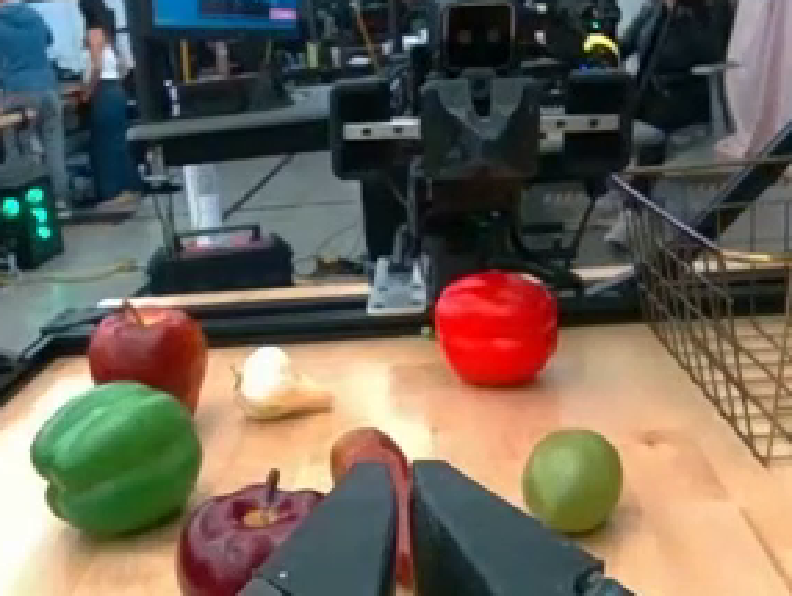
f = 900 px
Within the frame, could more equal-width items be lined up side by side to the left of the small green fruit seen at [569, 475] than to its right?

Yes

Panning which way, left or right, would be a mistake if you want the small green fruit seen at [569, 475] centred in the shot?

Left

